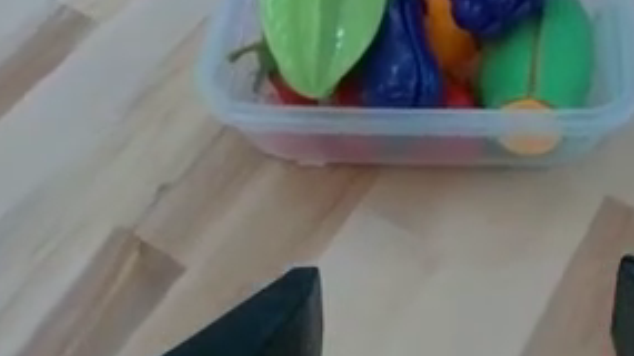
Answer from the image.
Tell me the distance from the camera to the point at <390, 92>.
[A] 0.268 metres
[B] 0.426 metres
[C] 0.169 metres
A
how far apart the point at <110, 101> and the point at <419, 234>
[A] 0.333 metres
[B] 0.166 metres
B
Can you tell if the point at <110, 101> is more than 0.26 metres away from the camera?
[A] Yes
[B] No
A
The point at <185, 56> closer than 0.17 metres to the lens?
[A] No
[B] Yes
A
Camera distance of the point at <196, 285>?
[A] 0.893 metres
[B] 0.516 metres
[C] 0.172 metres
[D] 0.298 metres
D
